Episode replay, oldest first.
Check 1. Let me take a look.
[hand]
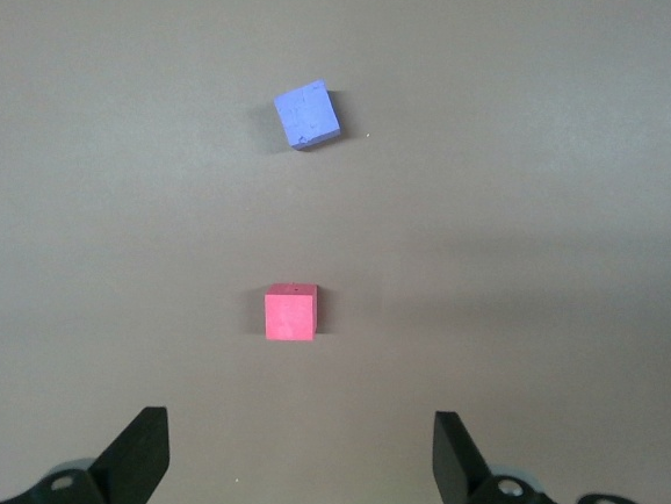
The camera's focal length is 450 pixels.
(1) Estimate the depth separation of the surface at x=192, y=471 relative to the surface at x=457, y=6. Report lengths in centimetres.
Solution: 10.9
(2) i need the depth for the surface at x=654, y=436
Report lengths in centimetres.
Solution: 62.6
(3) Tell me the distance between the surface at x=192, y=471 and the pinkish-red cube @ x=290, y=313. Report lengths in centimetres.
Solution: 31.8
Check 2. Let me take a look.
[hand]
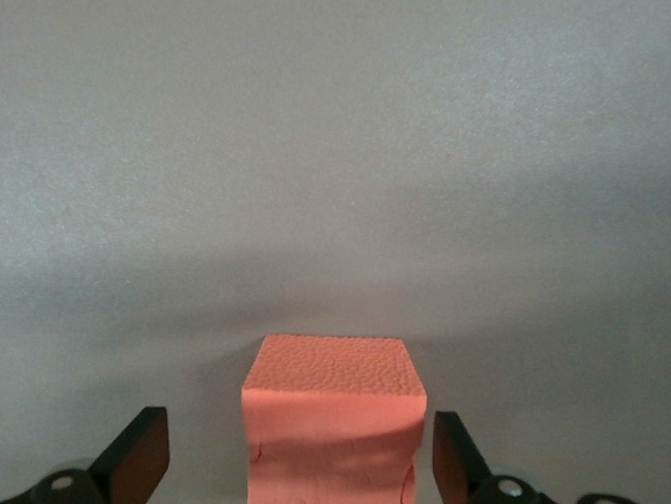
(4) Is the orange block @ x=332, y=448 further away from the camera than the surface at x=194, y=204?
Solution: no
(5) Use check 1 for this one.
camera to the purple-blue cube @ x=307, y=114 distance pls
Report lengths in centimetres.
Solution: 52.0
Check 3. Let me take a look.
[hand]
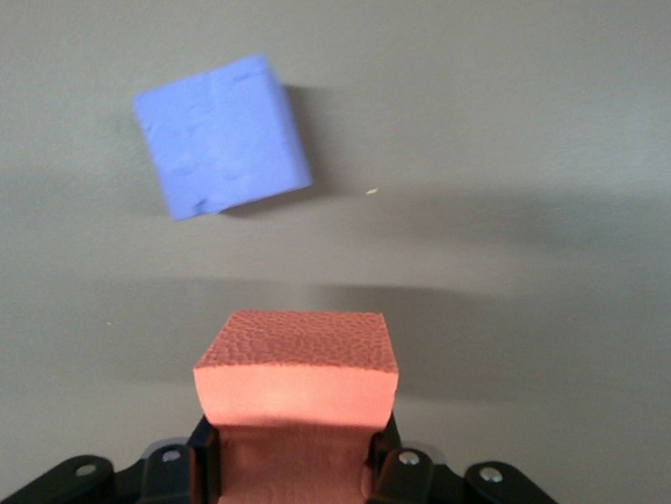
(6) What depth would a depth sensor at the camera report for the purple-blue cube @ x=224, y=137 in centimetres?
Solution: 19.8
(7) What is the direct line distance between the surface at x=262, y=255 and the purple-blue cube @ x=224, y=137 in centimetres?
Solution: 8.6
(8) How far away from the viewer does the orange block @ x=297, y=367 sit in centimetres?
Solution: 13.3
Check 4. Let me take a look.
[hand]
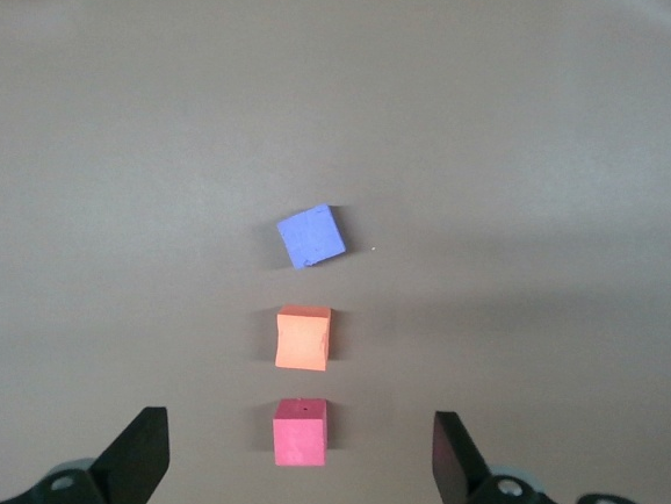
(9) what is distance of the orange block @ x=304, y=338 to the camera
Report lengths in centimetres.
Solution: 51.6
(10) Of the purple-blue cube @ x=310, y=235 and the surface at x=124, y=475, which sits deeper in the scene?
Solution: purple-blue cube @ x=310, y=235
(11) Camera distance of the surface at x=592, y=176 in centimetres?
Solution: 55.2
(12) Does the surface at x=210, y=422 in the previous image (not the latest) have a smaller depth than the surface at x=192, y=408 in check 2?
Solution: yes
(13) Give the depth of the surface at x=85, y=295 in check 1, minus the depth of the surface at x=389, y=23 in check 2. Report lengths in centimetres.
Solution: 44.4
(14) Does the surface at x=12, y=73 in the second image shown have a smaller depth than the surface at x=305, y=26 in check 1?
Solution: yes
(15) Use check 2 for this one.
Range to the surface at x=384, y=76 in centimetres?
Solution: 18.1
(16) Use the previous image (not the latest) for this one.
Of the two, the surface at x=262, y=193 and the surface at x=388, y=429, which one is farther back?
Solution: surface at x=262, y=193
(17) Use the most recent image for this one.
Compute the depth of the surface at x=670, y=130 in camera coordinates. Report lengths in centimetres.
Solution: 54.5
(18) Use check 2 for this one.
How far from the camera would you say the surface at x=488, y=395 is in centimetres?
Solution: 19.6
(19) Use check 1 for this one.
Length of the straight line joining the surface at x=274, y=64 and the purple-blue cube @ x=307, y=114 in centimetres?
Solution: 10.2
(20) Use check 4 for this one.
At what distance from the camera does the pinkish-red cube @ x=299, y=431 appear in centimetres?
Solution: 52.7
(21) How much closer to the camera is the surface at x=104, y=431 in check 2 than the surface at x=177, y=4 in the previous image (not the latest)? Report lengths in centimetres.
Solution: 4.6
